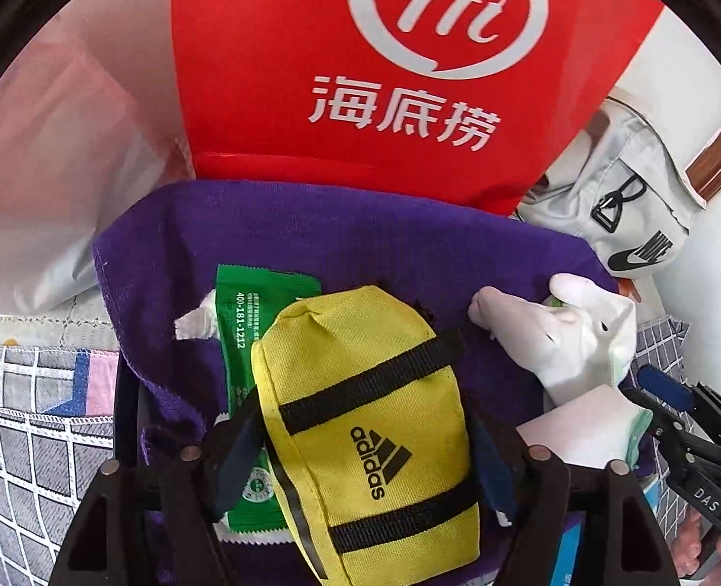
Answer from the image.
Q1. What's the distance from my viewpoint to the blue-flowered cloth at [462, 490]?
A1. This image doesn't seem to have a blue-flowered cloth in it.

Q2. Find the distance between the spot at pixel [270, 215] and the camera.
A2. That's 6.2 in.

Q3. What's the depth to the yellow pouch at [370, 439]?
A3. It's roughly 3.6 in from the lens.

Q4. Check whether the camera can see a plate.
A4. no

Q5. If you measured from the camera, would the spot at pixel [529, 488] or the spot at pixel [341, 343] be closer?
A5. That would be the spot at pixel [529, 488].

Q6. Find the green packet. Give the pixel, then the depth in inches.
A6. [243, 315], 5.2 in

